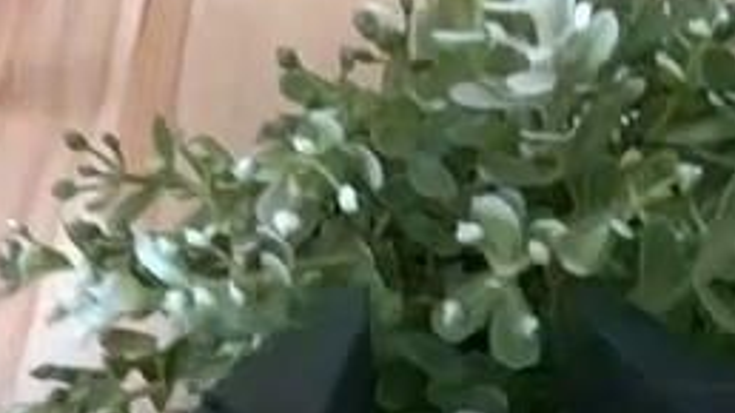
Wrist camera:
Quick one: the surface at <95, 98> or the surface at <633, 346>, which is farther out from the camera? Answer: surface at <95, 98>
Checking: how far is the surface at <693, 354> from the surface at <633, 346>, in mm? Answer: 5
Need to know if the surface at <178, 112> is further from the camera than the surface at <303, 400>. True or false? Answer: true
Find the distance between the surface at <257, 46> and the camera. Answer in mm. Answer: 277
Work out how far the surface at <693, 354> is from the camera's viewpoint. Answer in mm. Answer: 85
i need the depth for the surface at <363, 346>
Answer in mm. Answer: 93
